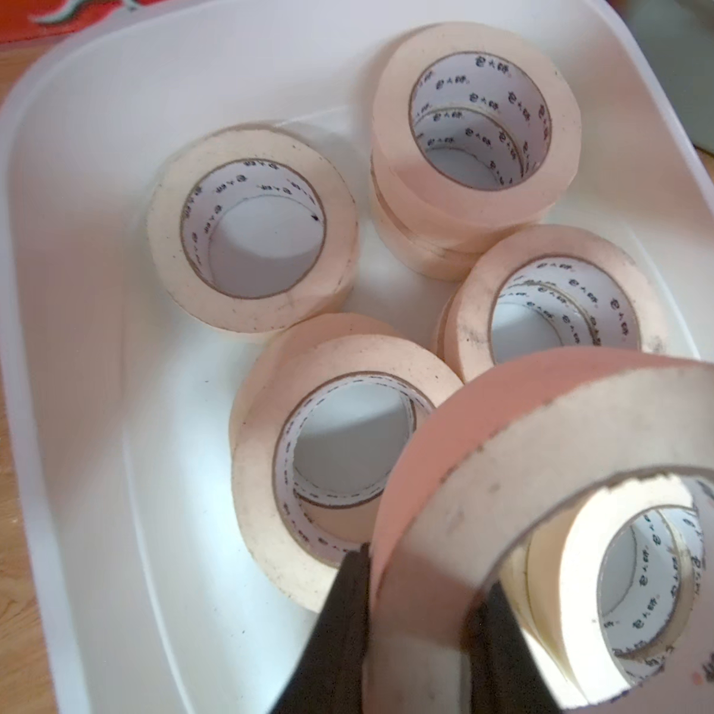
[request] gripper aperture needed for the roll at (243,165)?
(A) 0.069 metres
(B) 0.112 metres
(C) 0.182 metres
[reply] B
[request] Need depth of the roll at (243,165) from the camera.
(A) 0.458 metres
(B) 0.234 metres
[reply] B
